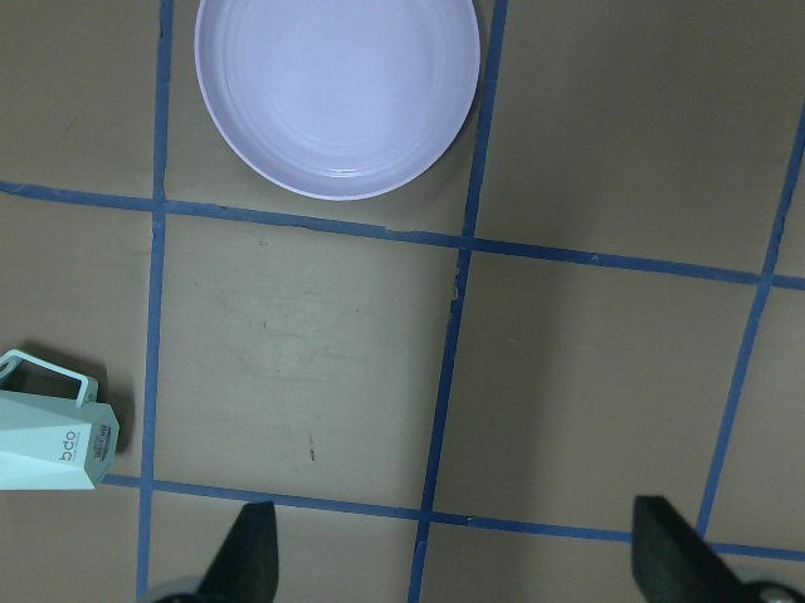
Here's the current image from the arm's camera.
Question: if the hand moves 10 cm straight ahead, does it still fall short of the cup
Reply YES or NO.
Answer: YES

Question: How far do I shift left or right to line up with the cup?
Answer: Left: 27.4 cm

